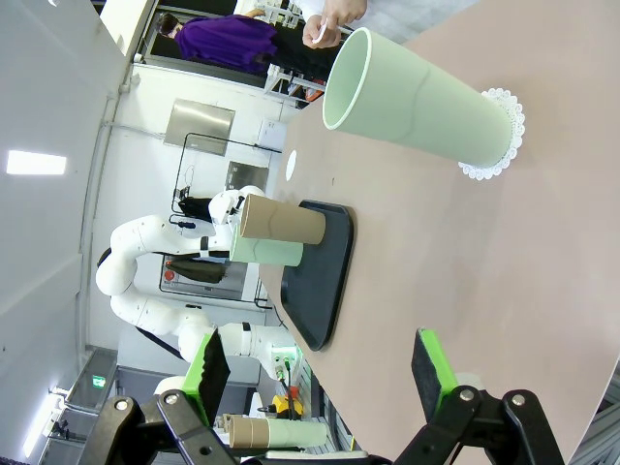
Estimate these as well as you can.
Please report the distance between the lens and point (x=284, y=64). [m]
2.35 m
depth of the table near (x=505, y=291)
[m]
0.27 m
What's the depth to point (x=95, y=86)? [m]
3.02 m
